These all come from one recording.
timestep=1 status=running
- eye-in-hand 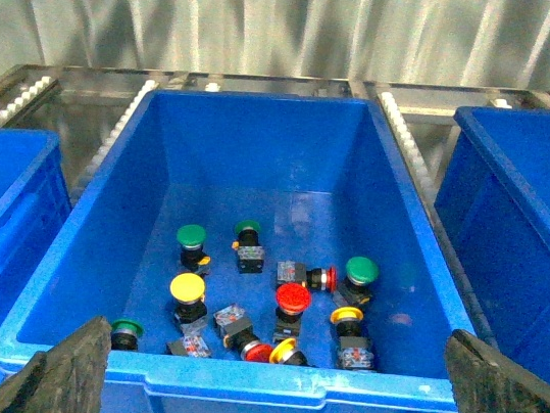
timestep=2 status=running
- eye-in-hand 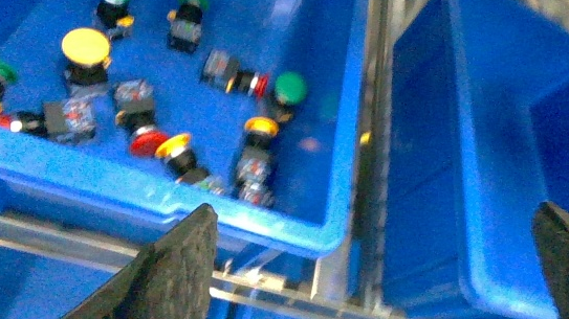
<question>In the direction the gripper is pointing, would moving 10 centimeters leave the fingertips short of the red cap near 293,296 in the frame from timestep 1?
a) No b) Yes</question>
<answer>b)</answer>
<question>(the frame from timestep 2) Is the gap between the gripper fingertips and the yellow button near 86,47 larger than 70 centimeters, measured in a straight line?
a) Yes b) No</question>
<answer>b)</answer>
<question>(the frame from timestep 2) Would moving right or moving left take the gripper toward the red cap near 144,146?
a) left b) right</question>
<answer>a)</answer>
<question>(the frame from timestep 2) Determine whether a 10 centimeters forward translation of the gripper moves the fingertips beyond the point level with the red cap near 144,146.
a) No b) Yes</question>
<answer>a)</answer>
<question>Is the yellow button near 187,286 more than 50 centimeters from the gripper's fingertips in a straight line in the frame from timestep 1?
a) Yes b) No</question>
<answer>b)</answer>
